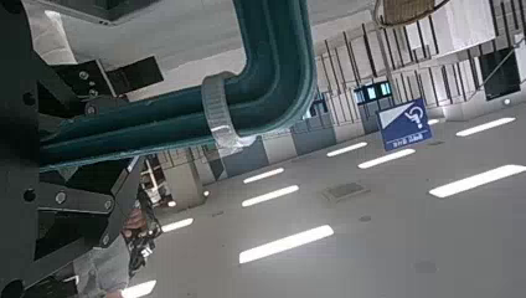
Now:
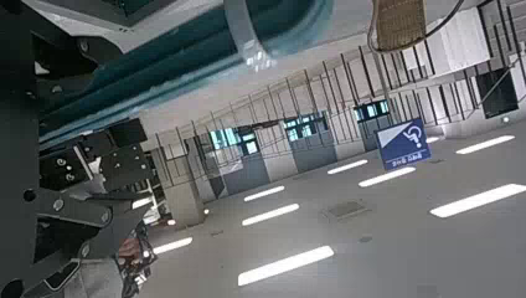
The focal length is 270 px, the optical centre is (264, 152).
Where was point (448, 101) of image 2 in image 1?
[450, 82]
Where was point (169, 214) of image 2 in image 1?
[169, 195]
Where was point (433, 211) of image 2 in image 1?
[432, 191]
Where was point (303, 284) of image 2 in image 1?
[303, 262]
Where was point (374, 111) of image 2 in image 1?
[374, 93]
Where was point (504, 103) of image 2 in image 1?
[506, 84]
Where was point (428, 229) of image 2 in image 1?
[427, 208]
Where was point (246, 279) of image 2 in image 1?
[247, 258]
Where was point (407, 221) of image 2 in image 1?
[406, 201]
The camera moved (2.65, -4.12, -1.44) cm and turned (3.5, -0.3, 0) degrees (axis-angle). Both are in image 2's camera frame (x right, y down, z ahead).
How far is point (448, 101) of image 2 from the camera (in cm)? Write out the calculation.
In image 1: (450, 82)
Lens distortion: small
With the camera's turn undone = (450, 82) rotated by (-3.5, 0.3, 0) degrees = (450, 99)
Disparity in x = 450 - 448 = 2 px, too small to triangulate
Estimated depth ≈ 604.9 cm
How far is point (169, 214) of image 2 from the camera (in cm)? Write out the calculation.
In image 1: (169, 195)
Lens distortion: small
With the camera's turn undone = (169, 195) rotated by (-3.5, 0.3, 0) degrees = (169, 212)
Disparity in y = 212 - 214 = -2 px, too small to triangulate
Estimated depth ≈ 683.9 cm
